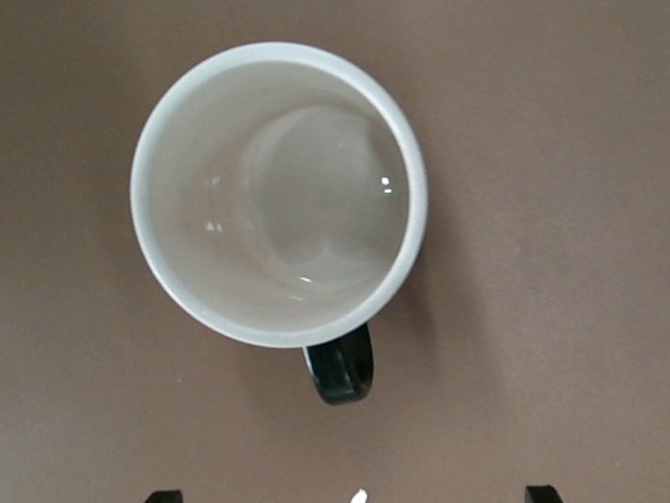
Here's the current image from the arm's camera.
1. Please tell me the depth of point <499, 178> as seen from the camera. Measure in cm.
25.9 cm
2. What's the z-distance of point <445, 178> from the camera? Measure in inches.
10.3 in
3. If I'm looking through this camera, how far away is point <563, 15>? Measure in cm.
24.9 cm
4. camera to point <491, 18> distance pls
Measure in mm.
254 mm
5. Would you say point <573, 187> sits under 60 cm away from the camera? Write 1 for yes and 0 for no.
1
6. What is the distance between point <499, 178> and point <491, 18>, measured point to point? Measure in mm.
70 mm
